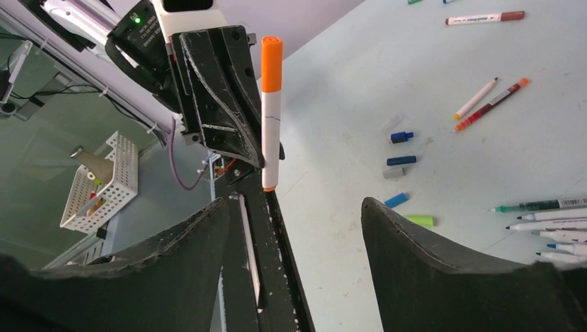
**Gripper's trailing side when heading for the white marker at pixel 471,103, camera view: right or left?**
left

**If this photo were rotated 90 degrees clockwise, would the white marker at pixel 471,103 end up nearer the bottom or top?**
bottom

